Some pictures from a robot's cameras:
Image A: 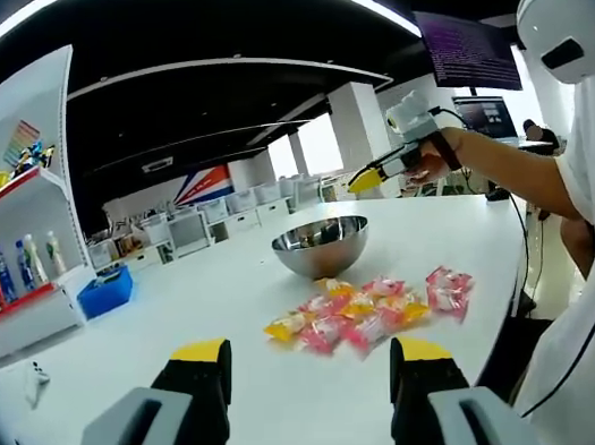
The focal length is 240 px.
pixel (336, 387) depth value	0.20 meters
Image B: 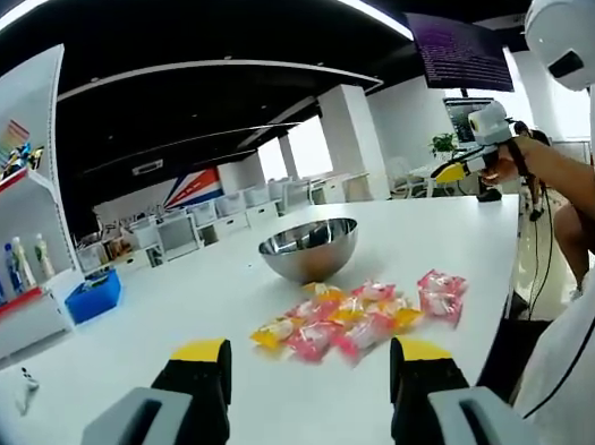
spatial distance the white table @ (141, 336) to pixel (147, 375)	0.15 meters
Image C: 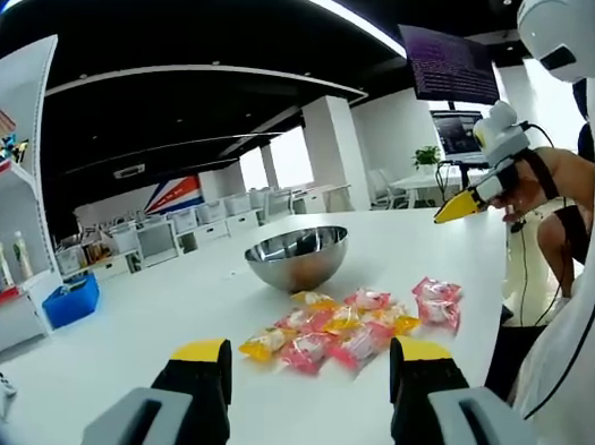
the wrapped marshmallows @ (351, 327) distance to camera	0.26 meters
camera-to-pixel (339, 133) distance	4.28 meters
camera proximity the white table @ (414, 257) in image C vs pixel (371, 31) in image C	The white table @ (414, 257) in image C
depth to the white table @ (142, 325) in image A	0.44 meters
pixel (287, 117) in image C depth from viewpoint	4.95 meters
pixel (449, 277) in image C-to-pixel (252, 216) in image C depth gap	2.48 meters
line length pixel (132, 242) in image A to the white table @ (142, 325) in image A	2.20 meters
